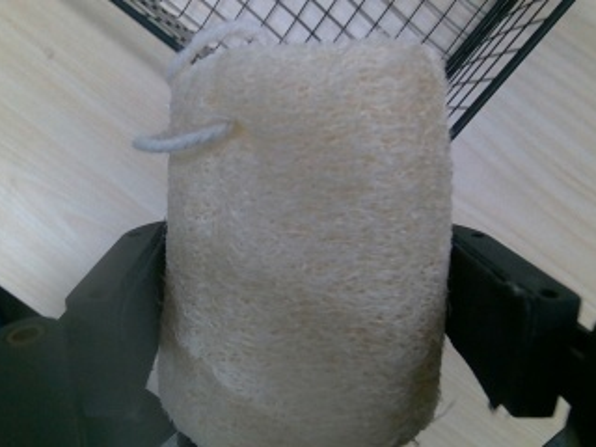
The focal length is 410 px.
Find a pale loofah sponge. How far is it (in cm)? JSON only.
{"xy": [310, 241], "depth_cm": 6.9}
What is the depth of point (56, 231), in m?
0.263
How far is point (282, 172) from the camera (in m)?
0.068
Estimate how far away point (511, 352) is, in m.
0.070
